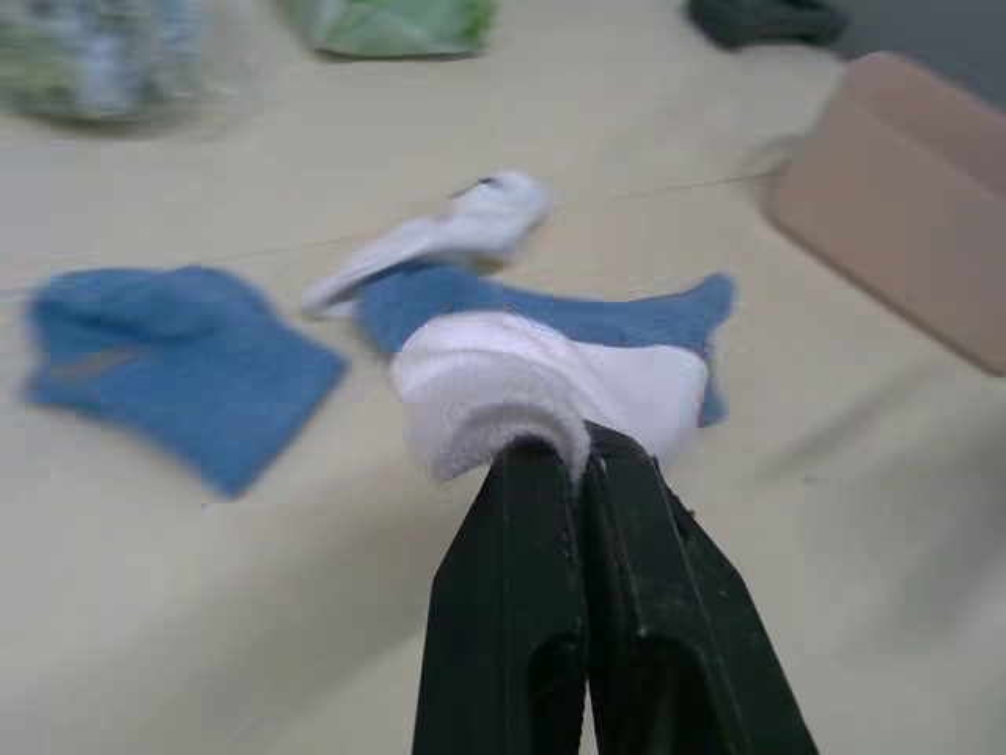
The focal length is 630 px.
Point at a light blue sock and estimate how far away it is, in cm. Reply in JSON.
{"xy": [411, 294], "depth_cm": 29.3}
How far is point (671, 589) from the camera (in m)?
0.061
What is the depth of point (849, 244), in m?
0.446
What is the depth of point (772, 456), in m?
0.321
